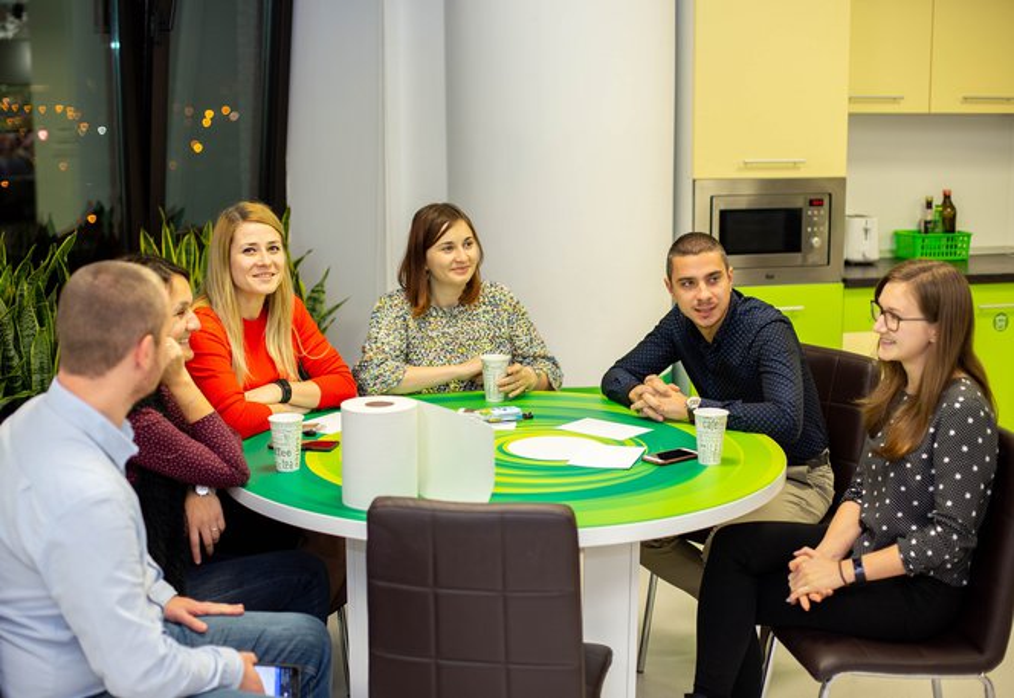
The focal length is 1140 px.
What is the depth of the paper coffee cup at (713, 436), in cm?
252.3
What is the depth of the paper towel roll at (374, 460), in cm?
223.0
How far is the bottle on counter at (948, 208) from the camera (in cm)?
539.1
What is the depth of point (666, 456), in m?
2.58
